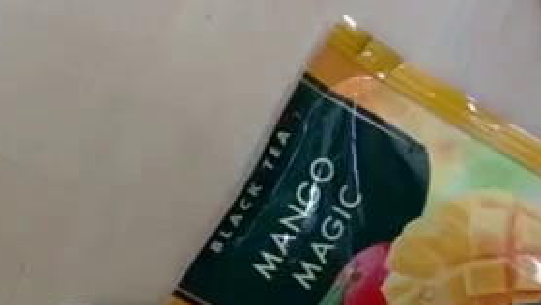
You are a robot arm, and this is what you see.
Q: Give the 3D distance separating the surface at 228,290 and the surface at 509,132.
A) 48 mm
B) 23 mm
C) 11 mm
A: A
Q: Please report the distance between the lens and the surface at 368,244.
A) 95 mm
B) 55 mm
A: A
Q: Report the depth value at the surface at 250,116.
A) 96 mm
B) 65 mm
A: A
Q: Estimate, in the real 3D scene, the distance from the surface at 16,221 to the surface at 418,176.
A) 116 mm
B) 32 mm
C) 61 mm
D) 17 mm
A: C
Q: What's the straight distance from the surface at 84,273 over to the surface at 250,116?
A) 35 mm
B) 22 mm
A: A
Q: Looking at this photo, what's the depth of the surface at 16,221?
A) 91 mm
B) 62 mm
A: A
